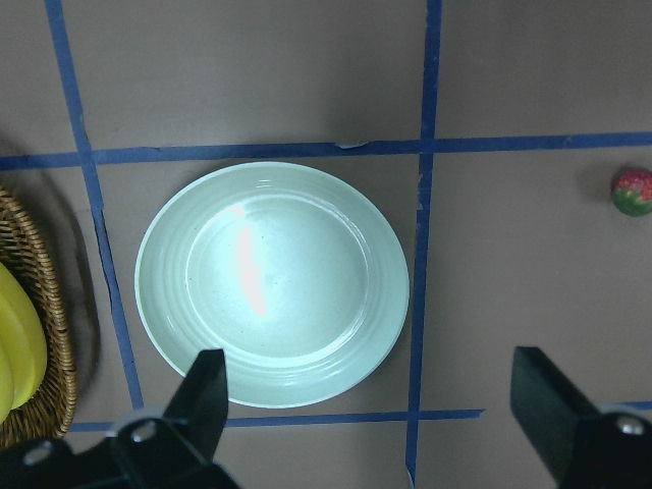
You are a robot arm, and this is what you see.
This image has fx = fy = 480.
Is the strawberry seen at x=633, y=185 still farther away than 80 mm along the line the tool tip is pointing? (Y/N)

Y

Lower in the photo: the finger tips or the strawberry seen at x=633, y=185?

the finger tips

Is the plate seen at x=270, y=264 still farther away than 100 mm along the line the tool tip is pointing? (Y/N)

Y

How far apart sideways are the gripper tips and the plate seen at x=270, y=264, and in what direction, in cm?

left by 6.3

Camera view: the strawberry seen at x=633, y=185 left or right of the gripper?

right

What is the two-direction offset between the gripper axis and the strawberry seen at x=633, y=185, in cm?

right by 18.9; up by 4.2

